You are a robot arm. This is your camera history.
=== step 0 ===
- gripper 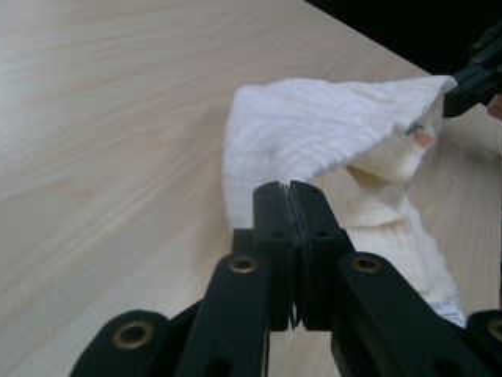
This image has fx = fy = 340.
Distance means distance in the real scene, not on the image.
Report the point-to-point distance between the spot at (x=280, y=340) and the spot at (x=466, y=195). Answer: 24.8 cm.
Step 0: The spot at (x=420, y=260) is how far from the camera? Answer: 23.0 cm.
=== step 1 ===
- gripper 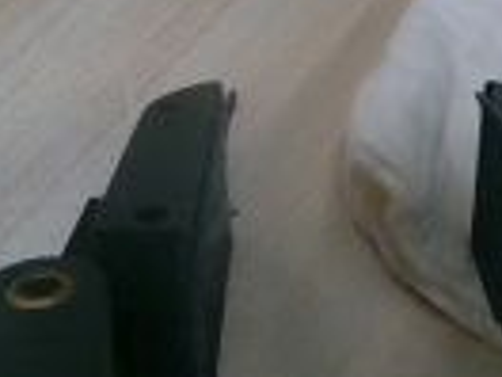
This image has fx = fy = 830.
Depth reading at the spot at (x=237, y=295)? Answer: 11.2 cm.
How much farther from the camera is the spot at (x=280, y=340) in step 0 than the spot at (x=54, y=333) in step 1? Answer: 10.2 cm.
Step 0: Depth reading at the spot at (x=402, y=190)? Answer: 25.5 cm.
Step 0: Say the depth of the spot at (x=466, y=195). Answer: 31.6 cm.
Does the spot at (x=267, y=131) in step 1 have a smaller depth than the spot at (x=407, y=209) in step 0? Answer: Yes.
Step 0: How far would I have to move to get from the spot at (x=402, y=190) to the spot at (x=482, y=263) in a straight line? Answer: 8.4 cm.
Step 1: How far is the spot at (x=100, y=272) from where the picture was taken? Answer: 7.4 cm.
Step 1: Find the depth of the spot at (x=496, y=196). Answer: 9.0 cm.
